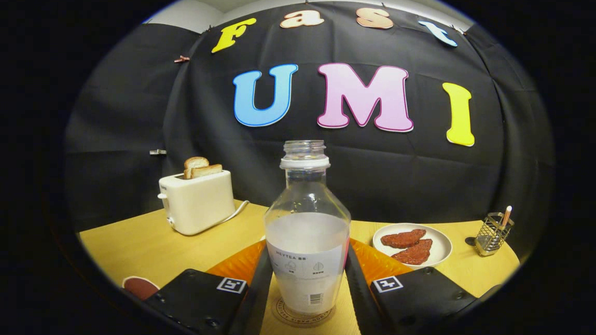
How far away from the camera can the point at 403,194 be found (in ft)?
1.667

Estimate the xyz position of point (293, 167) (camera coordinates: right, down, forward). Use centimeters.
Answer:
(-0.3, 0.0, 10.2)

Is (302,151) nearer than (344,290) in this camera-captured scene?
Yes

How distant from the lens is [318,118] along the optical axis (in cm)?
58.1

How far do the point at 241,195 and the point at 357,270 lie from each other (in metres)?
0.711

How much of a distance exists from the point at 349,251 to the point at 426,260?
273 mm

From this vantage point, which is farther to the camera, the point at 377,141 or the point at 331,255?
the point at 377,141

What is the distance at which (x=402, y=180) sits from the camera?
1.657 ft

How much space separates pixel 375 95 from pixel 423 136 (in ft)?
0.774

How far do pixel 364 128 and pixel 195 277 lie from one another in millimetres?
593

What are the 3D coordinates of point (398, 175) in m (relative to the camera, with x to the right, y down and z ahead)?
(0.340, 0.028, 0.509)

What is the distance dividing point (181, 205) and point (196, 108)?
0.729 metres

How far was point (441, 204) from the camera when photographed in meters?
0.458

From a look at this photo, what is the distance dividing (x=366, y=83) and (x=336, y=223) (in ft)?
1.983

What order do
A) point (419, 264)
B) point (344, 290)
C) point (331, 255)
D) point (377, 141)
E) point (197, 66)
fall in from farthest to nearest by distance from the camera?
point (197, 66) > point (377, 141) > point (419, 264) > point (344, 290) > point (331, 255)

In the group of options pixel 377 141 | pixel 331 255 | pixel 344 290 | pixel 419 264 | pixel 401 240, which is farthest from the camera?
pixel 377 141

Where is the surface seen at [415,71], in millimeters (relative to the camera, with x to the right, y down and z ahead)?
(438, -430, 430)

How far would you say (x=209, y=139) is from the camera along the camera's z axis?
0.769 metres

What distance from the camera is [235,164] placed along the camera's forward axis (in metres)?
0.724

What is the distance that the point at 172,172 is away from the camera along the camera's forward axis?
879 mm

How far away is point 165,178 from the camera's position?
0.370 m

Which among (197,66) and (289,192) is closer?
(289,192)

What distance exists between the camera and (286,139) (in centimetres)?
63.2
